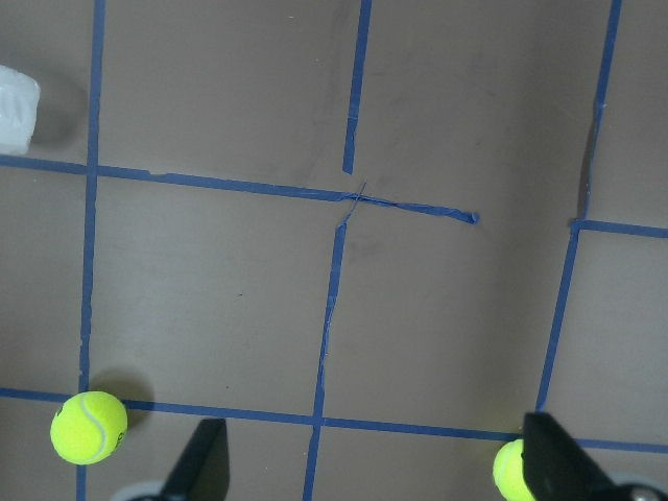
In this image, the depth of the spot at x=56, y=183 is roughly 0.465 m.
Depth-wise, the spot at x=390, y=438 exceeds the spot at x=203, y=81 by 0.071 m.
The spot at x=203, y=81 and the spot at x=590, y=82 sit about 0.372 m from each other.
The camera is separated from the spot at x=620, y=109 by 0.474 m.
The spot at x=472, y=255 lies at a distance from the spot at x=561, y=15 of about 0.242 m.
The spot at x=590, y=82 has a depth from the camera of 0.469 m.
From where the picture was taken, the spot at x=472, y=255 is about 0.494 m away.
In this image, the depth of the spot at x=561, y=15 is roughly 0.457 m.
